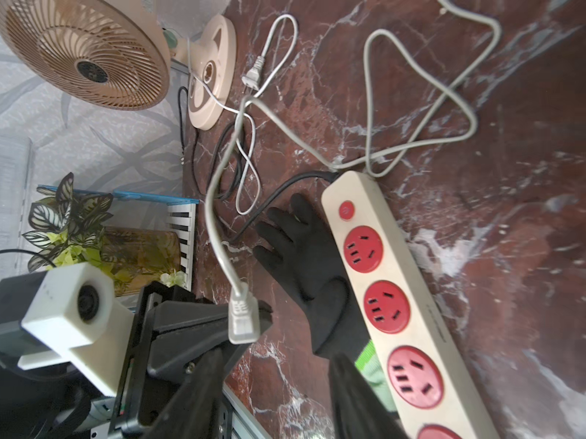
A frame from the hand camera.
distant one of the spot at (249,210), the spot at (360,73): spot at (249,210)
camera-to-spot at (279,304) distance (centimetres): 33.5
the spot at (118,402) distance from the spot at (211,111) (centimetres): 48.1
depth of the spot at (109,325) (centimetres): 15.2
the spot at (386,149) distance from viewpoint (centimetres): 23.2
